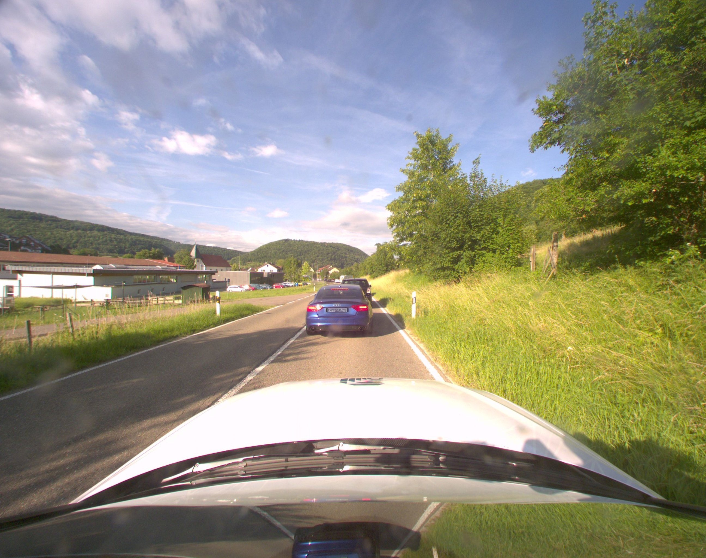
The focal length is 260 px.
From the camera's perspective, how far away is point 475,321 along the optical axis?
22.5 feet

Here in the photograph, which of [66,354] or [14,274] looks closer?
[66,354]

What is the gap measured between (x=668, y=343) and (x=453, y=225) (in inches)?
528

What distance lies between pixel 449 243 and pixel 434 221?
3536 mm

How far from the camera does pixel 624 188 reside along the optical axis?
5.52 metres

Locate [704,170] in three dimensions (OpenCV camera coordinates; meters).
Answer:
(5.40, -1.63, 4.12)

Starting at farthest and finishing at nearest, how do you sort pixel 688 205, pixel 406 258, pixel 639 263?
pixel 406 258 > pixel 639 263 > pixel 688 205

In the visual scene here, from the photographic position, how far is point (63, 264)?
5233cm

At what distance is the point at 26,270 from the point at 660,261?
226ft

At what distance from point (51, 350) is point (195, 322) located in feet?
11.6

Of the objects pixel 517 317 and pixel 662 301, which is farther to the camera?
pixel 517 317

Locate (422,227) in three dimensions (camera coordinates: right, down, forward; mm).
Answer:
(4930, -3730, 20110)

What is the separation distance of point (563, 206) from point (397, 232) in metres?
19.6

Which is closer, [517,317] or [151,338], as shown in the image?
[517,317]

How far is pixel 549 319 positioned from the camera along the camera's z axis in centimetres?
505

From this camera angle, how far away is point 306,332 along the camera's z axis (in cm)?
756

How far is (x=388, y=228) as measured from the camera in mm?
26757

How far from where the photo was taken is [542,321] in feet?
16.1

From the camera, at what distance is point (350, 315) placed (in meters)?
6.51

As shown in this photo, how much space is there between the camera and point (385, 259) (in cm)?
5728

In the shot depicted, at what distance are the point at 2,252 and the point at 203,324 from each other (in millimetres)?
74064

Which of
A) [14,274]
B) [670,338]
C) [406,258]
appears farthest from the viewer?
[14,274]

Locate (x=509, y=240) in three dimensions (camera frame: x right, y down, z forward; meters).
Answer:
(8.68, -2.11, 15.15)
